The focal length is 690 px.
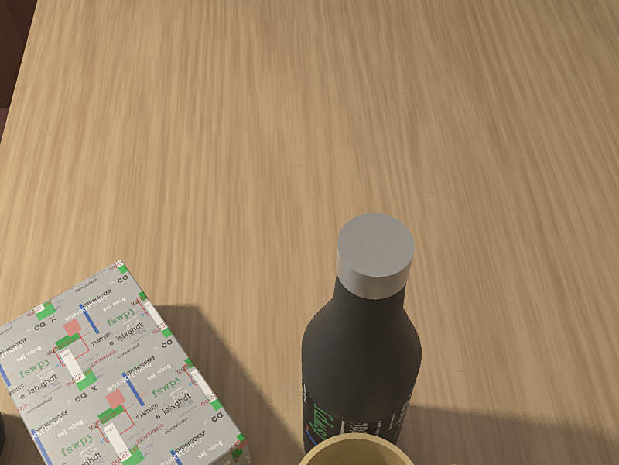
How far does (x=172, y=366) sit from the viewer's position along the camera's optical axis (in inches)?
16.49

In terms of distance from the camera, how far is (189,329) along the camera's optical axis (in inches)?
19.86

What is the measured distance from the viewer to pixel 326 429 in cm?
36.9

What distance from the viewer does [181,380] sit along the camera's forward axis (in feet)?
1.36

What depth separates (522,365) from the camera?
48.8cm

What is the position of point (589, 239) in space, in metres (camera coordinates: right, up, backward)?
(0.222, -0.005, -0.550)

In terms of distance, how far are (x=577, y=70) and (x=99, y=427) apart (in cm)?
53.3

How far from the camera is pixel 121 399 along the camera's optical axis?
0.41 meters

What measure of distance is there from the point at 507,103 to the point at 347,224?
41.6cm

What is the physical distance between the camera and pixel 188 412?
0.40 metres

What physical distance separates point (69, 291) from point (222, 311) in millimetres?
113

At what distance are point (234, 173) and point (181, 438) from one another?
258 millimetres

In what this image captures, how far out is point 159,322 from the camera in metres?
0.44

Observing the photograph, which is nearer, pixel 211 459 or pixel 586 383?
pixel 211 459

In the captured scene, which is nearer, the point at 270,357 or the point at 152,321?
the point at 152,321

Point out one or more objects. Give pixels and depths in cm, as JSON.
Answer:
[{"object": "bottle", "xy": [362, 338], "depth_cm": 30.1}]

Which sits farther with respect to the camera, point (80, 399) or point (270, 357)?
point (270, 357)

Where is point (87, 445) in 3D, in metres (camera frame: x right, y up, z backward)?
(-0.126, -0.120, -0.392)
